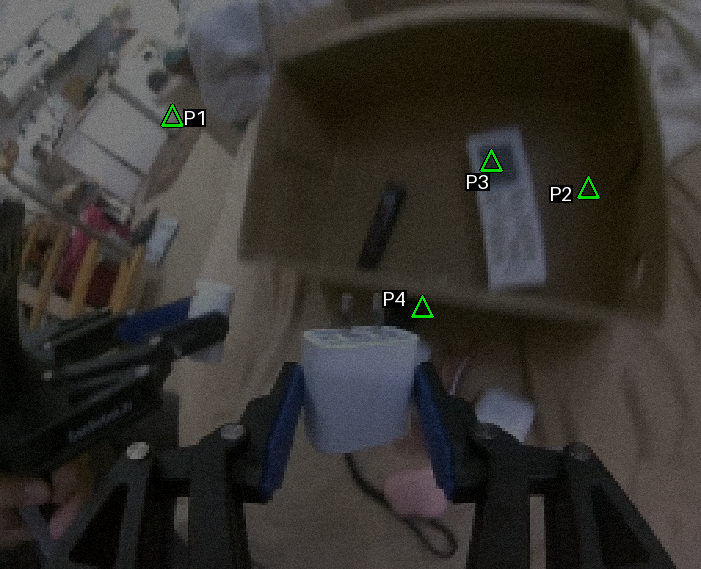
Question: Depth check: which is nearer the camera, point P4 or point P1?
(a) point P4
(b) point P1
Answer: a

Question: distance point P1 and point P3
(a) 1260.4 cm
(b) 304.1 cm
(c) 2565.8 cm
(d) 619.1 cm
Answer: b

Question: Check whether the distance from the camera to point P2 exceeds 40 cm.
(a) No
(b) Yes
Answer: a

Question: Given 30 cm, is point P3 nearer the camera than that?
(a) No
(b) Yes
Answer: b

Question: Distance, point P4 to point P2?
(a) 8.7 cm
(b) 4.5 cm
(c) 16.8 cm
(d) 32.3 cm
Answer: c

